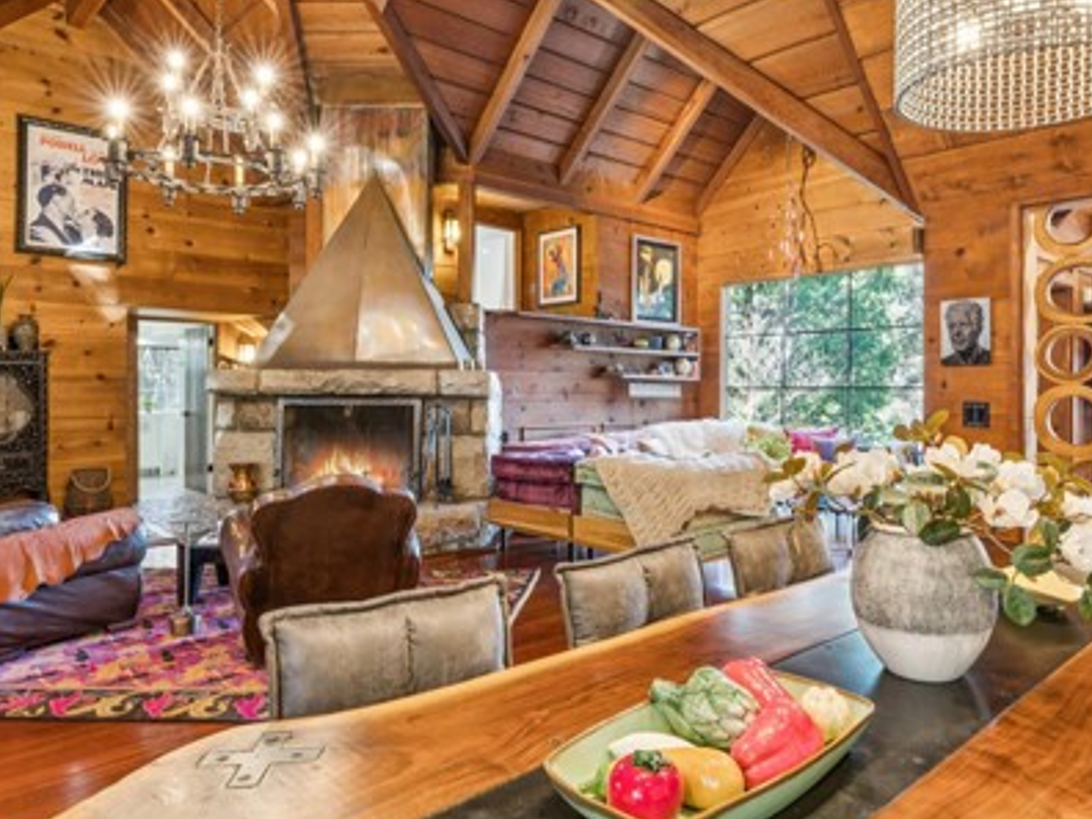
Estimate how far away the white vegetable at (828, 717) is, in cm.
111.5
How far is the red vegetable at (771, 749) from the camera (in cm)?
103.0
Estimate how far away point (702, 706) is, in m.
1.06
